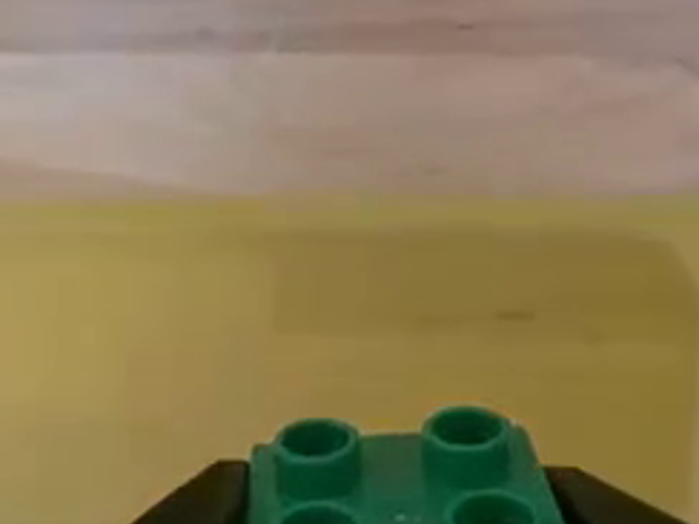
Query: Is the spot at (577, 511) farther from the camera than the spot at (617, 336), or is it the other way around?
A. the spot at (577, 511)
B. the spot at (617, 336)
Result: B
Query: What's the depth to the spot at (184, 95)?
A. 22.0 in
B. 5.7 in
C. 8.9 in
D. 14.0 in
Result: B
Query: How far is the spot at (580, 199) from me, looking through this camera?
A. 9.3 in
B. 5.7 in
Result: B
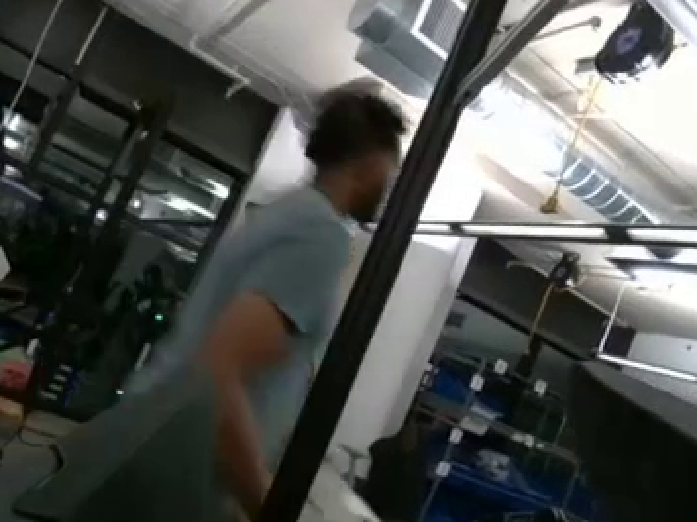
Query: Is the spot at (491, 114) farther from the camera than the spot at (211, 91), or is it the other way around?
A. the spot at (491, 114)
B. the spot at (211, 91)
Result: B
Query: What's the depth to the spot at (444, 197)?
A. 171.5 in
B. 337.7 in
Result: A
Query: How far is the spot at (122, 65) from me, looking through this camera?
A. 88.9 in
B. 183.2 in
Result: B
